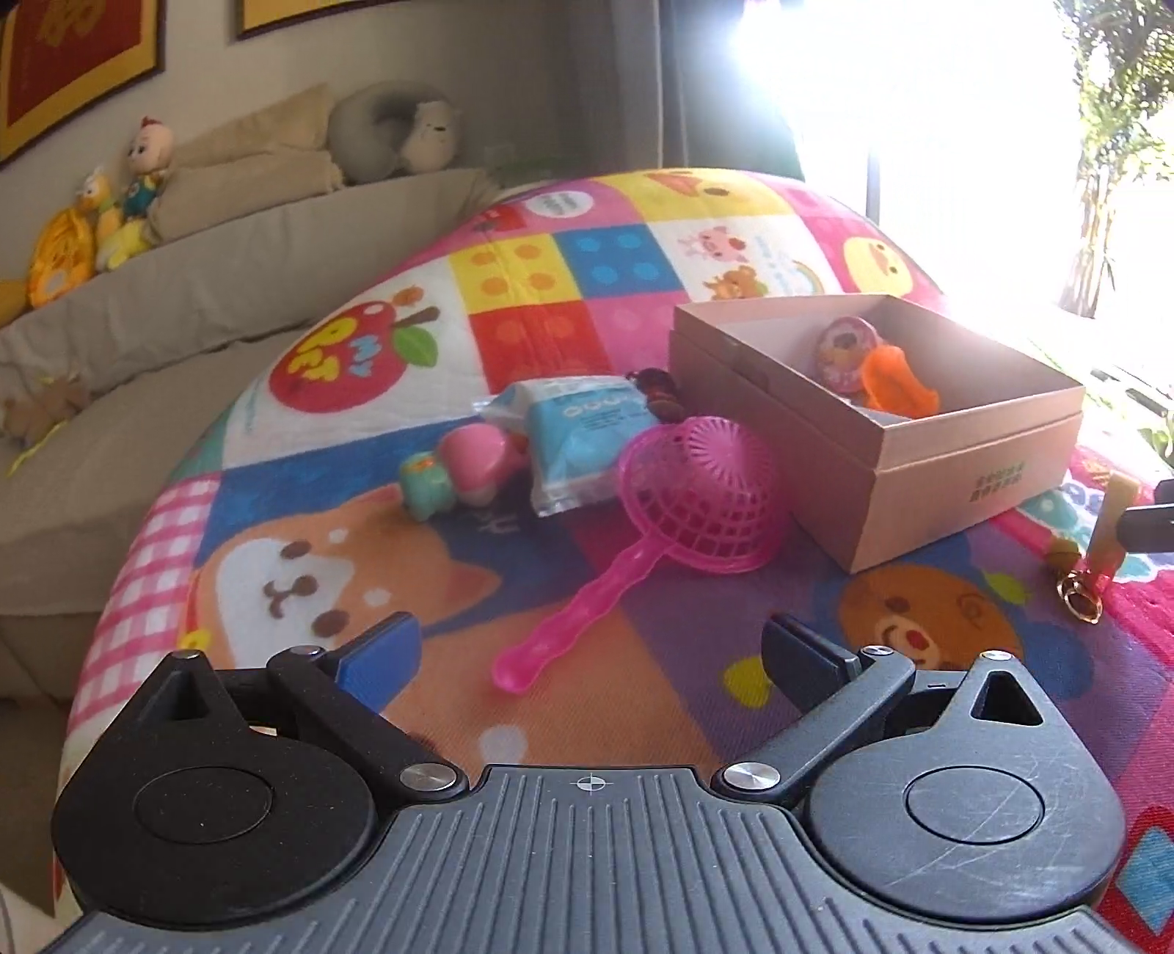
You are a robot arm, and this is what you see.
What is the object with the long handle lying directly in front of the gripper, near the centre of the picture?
It is a pink plastic toy scoop with a net-like, perforated bowl.
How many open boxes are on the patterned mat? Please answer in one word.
One
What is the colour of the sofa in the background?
The sofa is beige.
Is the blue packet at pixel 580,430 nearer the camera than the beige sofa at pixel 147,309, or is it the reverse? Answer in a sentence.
Comparing the blue packet at pixel 580,430 with the beige sofa at pixel 147,309, the nearer to the camera is the blue packet.
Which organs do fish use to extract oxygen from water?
Their gills
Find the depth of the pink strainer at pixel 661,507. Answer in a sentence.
The pink strainer at pixel 661,507 appears at a camera distance of 22 cm.
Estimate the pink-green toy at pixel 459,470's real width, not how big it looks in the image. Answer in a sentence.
Edge to edge, the pink-green toy at pixel 459,470 spans 4 cm.
